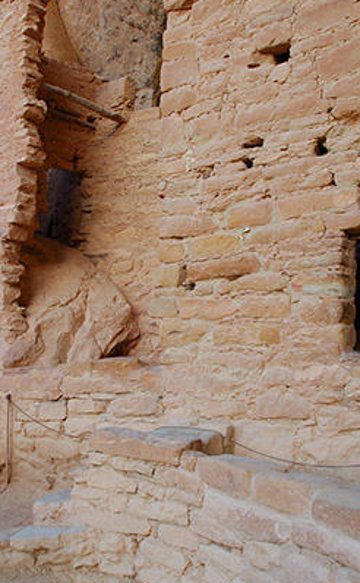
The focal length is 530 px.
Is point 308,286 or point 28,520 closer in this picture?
point 308,286

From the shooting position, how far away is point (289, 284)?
3.44 m

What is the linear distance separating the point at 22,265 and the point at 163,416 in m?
3.22

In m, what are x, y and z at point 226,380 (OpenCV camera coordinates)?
(0.32, 0.62, 3.61)

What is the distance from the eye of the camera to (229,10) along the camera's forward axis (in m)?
4.03

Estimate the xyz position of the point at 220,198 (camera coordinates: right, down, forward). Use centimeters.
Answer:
(29, -66, 387)

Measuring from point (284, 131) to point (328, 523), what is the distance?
2543mm

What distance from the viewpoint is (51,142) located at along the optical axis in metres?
8.26

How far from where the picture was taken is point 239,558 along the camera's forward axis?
253cm

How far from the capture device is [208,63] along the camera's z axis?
4.07m

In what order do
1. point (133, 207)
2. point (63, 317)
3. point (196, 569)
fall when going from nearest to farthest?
point (196, 569), point (63, 317), point (133, 207)

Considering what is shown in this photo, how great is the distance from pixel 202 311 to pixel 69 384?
2.13m

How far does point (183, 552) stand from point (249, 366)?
125 cm

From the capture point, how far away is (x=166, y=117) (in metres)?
4.24

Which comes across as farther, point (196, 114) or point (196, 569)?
point (196, 114)

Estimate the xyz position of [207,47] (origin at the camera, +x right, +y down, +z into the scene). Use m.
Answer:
(0.20, -1.80, 4.11)

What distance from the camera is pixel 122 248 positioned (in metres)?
7.94

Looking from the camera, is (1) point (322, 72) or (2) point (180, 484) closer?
(2) point (180, 484)

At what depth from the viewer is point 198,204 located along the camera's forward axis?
3.96m

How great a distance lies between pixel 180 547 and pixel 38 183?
18.4 feet

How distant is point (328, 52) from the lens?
3.55 m

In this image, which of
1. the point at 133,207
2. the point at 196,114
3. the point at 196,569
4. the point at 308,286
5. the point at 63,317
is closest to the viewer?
the point at 196,569

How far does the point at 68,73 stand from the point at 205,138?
17.9 feet
